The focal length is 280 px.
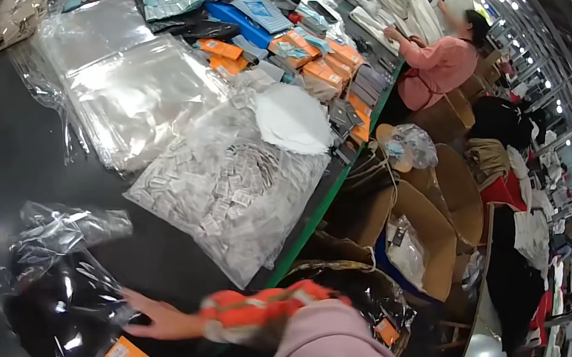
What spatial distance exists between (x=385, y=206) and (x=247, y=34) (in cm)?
92.4

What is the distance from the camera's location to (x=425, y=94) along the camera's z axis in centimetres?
153.4

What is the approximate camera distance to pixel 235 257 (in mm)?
573

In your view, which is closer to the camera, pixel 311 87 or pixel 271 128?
pixel 271 128

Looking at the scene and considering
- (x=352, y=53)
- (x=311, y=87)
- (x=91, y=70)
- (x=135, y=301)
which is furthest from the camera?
(x=352, y=53)

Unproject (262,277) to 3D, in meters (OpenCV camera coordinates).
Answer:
(-0.049, 0.225, 0.603)

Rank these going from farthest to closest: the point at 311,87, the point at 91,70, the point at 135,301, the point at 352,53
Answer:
the point at 352,53 → the point at 311,87 → the point at 91,70 → the point at 135,301

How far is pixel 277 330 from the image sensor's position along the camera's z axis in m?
0.367

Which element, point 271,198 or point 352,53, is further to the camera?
point 352,53

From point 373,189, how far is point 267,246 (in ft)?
2.743

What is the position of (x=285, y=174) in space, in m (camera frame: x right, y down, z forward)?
(0.000, -0.009, 0.622)

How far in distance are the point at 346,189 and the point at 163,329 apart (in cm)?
119.5

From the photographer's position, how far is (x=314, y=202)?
2.551 feet

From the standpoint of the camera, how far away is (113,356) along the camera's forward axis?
1.210 ft

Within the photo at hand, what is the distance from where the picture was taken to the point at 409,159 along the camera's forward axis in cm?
138.7

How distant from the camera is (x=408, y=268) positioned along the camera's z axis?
120.2 centimetres

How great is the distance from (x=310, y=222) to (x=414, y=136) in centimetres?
93.8

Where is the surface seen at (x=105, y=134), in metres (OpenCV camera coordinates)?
(-0.418, -0.110, 0.544)

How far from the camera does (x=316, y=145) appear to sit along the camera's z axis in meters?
0.729

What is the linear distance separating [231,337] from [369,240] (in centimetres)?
87.1

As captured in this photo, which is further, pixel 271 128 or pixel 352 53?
pixel 352 53

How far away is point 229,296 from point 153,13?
0.895 meters

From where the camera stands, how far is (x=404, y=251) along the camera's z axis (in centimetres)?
119.9
